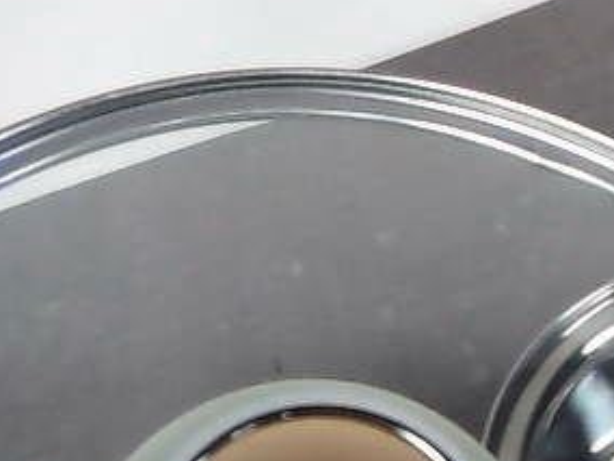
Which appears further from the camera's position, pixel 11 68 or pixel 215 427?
pixel 11 68

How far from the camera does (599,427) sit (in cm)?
41.4

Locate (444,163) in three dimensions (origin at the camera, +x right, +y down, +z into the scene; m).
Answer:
(0.102, -0.050, 0.736)

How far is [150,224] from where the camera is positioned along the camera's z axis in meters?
0.789

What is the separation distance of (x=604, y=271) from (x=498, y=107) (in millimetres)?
469

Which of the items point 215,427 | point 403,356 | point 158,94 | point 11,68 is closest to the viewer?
point 215,427

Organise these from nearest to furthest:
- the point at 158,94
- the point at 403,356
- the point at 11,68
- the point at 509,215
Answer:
the point at 158,94, the point at 403,356, the point at 509,215, the point at 11,68

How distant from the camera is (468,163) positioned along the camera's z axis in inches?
28.62

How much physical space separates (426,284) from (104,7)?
12.31 inches

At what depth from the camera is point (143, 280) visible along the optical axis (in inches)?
29.13

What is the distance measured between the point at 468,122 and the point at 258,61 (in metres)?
0.631

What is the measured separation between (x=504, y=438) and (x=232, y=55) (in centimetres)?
47.2

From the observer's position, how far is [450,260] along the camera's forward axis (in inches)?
25.91

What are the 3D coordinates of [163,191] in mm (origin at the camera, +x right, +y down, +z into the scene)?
(-118, -32, 815)

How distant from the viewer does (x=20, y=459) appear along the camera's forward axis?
2.098 feet

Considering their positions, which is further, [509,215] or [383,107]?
[509,215]

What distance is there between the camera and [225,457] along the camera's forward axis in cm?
10.6

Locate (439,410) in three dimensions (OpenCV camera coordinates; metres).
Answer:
(0.078, 0.106, 0.570)

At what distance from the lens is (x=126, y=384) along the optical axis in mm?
663

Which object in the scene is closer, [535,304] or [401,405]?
[401,405]

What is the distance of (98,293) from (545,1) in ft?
1.469

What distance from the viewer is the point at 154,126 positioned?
6.41 inches

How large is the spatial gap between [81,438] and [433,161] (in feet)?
1.064
